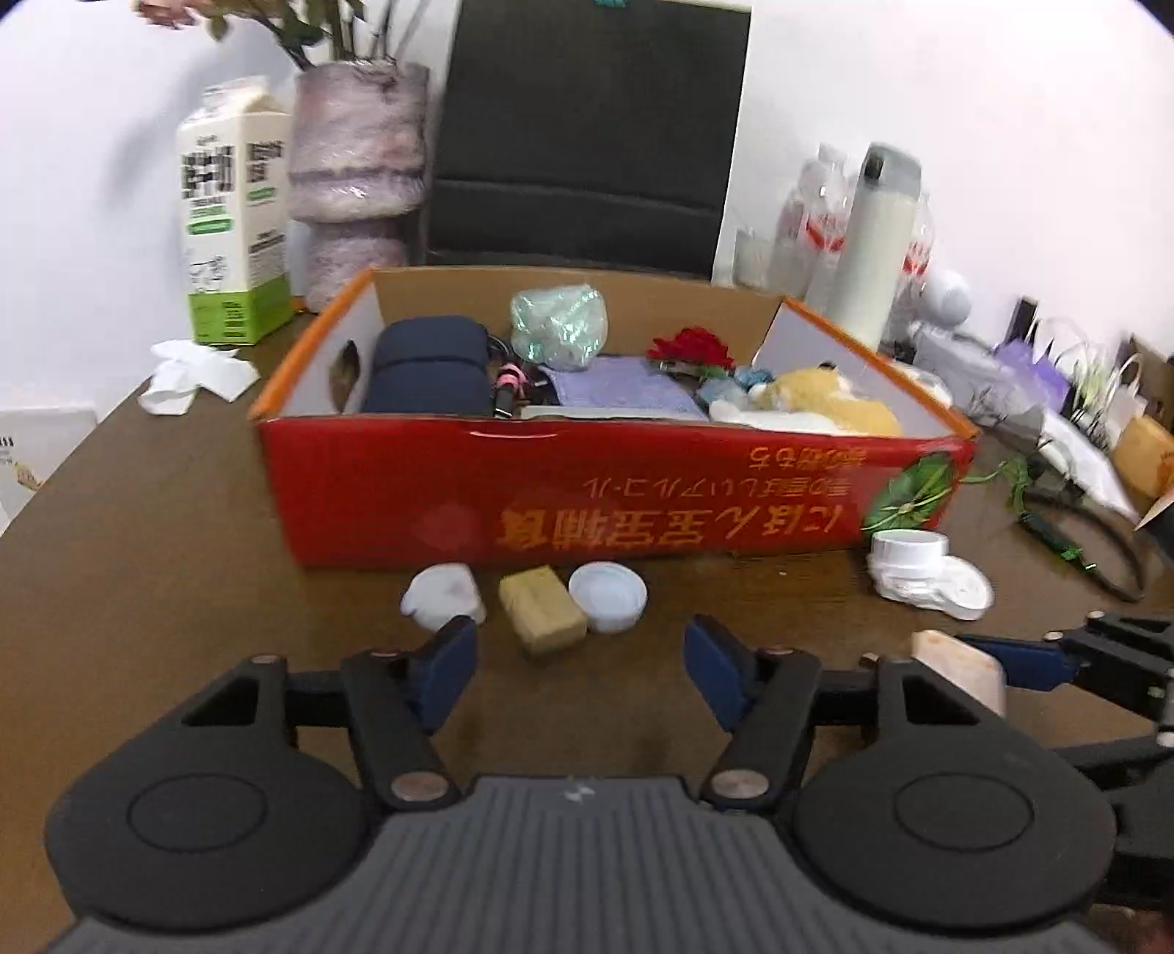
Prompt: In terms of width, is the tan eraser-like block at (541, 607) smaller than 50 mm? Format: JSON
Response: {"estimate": true}

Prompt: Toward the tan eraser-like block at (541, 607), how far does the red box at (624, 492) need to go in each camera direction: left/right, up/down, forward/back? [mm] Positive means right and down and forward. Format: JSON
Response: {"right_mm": -30, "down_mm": 41, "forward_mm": -11}

